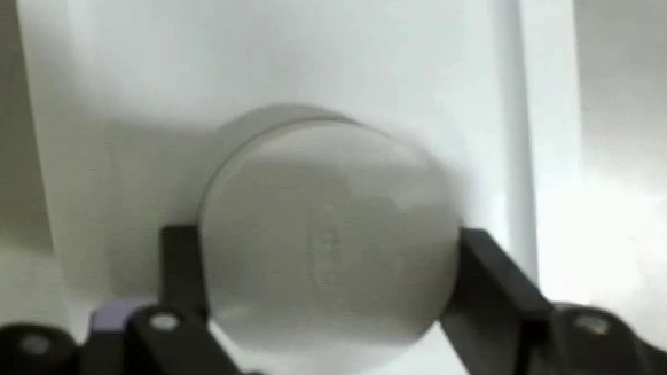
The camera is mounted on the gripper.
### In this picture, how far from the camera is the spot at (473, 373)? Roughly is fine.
about 16 cm

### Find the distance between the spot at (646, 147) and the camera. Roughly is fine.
about 37 cm

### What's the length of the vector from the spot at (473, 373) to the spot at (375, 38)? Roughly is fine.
about 7 cm

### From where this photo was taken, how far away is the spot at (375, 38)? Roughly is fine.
about 17 cm

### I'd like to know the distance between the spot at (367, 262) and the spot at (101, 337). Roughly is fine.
about 6 cm

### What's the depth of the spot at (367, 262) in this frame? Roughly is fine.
about 17 cm

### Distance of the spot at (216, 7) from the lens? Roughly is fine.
about 17 cm

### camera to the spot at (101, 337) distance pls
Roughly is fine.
about 12 cm

